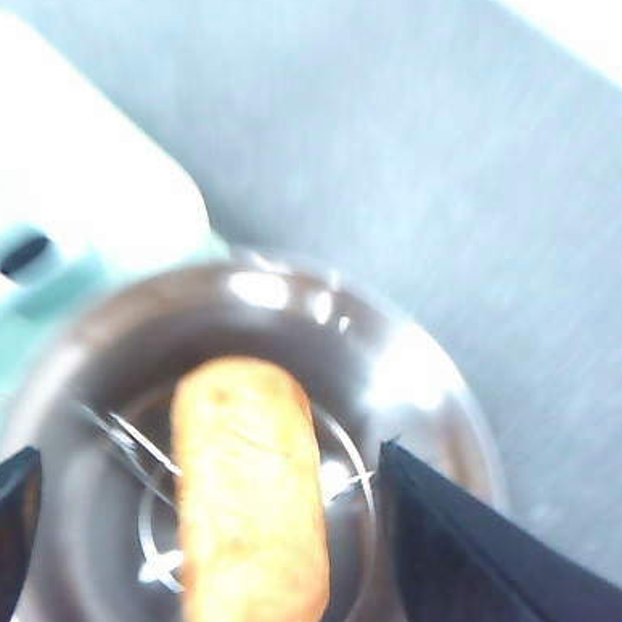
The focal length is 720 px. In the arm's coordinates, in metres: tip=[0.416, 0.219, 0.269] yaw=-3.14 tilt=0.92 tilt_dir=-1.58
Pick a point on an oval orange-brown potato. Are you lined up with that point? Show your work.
Oval orange-brown potato: pixel (245, 505)
Going straight down, the gripper lands at: (199, 585)
Gap right in the picture ≈ 0.013 m
Gap up in the picture ≈ 0.021 m
Picture right, in the arm's axes = (cos(yaw), sin(yaw)) = (cos(-3.14), sin(-3.14)) = (-1.000, -0.002)
Picture up, in the arm's axes = (-sin(yaw), cos(yaw)) = (0.002, -1.000)
Move = gap right · picture right + gap up · picture up = 0.013 · (-1.000, -0.002) + 0.021 · (0.002, -1.000) = (-0.013, -0.021) m
New position = tip + move = (0.416, 0.219) + (-0.013, -0.021) = (0.403, 0.198) m
Distance to move = √((-0.013)² + (-0.021)²) = 0.025 m
Lined up (within 0.02 m)? 0.025 ≥ 0.02, so no
